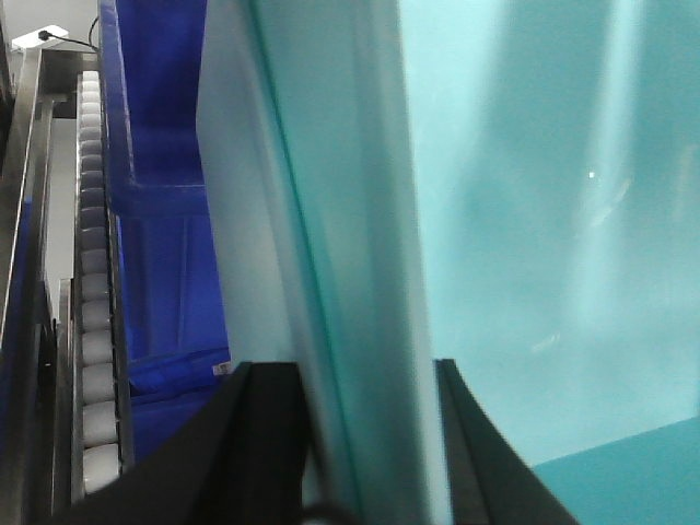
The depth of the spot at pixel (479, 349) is 21.8 cm.
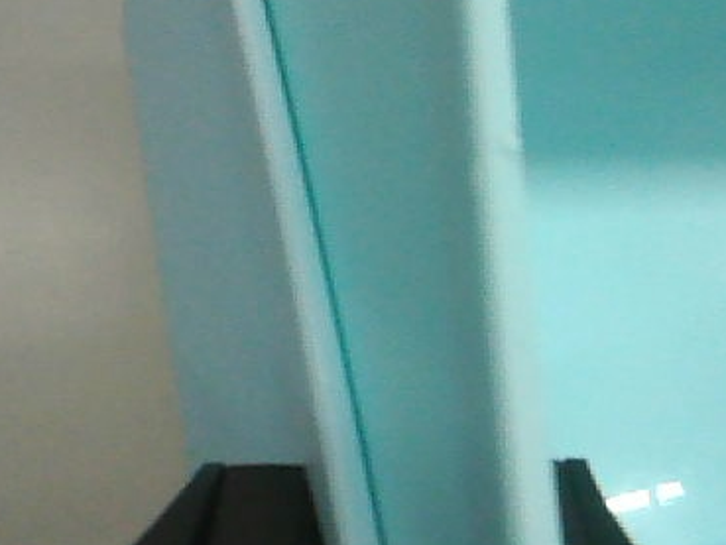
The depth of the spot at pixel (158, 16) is 19.0 cm.
